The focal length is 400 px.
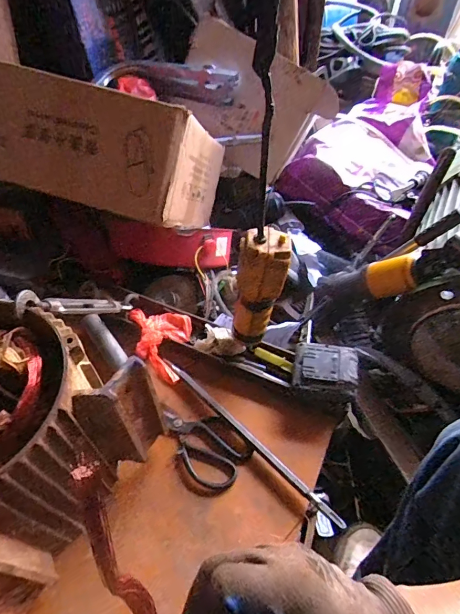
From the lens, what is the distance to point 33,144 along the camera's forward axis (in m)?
0.69

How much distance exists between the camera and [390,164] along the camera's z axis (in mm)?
1057

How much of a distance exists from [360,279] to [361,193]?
9.44 inches

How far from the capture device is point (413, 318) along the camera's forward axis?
0.76 meters

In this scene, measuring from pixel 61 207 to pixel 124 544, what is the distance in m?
0.60

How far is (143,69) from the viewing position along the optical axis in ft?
3.01

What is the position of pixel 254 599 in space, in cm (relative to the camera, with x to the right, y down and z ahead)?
(1.2, 14.5, 20.0)

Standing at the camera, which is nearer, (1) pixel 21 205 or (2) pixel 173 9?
(1) pixel 21 205

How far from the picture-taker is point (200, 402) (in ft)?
2.05

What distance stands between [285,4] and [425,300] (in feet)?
2.72

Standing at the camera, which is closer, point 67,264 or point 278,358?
point 278,358

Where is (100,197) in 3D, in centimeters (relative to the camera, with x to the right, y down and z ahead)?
(-22.9, -19.2, 70.9)

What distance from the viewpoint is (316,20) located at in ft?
3.80

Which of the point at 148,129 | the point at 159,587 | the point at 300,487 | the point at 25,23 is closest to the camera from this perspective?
the point at 159,587

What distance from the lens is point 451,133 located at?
1.19m

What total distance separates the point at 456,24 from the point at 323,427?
2.36m

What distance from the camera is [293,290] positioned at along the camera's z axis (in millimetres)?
939

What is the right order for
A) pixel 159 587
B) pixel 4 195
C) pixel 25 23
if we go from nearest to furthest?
pixel 159 587 < pixel 4 195 < pixel 25 23

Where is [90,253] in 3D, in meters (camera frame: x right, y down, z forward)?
(-0.282, -0.108, 0.815)

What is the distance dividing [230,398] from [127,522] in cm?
21.8

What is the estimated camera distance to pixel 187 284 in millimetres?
833

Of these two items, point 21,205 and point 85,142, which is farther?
point 21,205

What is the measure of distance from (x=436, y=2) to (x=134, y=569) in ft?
8.01
